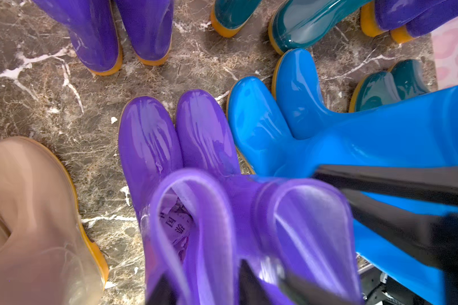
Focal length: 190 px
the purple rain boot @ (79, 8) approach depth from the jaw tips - 12.4cm
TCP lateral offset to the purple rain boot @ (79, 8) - left by 10.2cm
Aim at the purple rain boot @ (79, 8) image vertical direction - up
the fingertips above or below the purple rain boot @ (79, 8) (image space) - below
